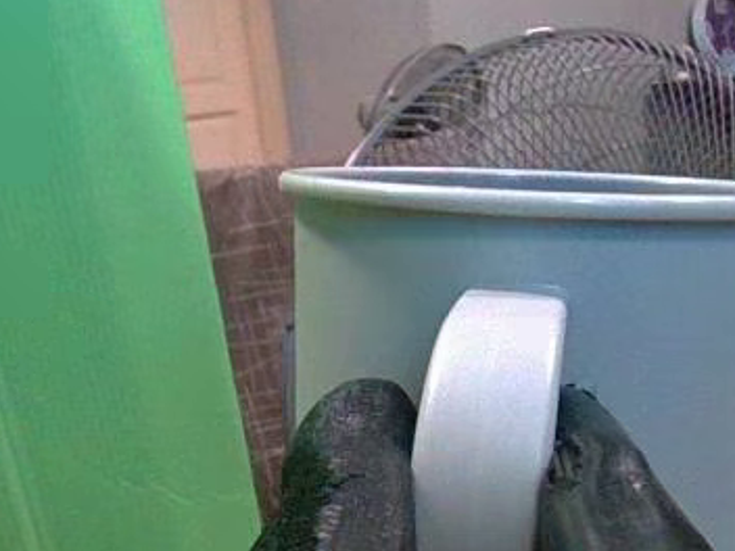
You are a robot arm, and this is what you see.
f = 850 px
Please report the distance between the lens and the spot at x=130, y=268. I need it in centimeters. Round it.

29 cm.

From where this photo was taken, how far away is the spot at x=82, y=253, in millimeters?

277 mm.

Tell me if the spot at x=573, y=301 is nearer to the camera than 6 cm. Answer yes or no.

No.

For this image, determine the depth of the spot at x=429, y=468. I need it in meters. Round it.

0.07 m.

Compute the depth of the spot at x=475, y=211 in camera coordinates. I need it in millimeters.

97 mm.

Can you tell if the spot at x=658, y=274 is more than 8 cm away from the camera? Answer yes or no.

Yes.

